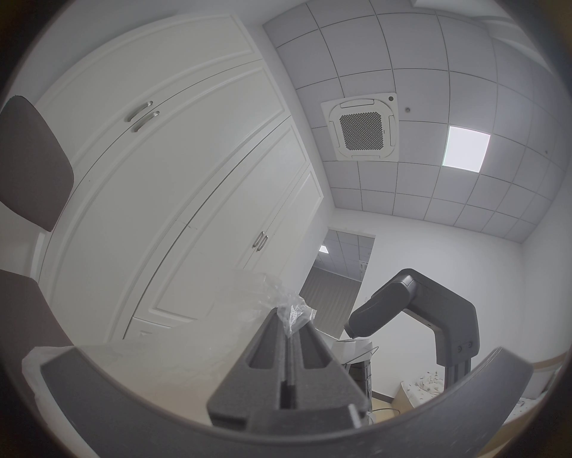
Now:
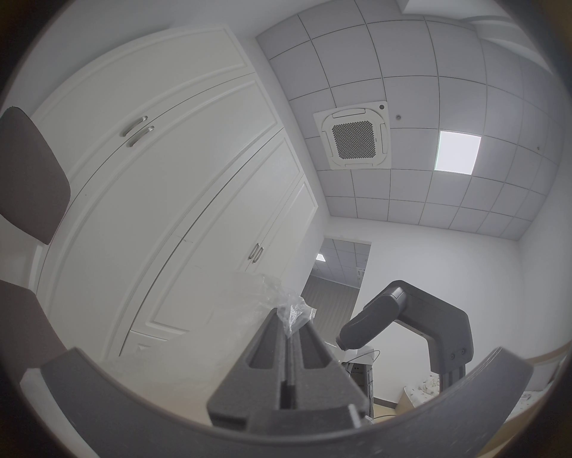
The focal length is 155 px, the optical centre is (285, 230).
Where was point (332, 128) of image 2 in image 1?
[339, 119]
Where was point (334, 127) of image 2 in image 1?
[342, 117]
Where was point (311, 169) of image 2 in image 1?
[317, 160]
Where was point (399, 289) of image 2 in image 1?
[408, 277]
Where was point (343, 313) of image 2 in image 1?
[344, 306]
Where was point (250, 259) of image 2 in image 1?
[254, 248]
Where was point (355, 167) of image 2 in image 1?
[362, 159]
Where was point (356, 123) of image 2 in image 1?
[364, 114]
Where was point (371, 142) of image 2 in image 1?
[379, 134]
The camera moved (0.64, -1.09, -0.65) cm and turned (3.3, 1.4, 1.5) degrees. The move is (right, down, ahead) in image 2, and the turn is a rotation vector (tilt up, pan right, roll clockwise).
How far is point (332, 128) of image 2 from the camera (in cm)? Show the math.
Same point in image 1: (339, 119)
Lens distortion: too large to triangulate
Estimated depth ≈ 171.7 cm
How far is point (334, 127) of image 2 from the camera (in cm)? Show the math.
Same point in image 1: (342, 117)
Lens distortion: too large to triangulate
Estimated depth ≈ 168.0 cm
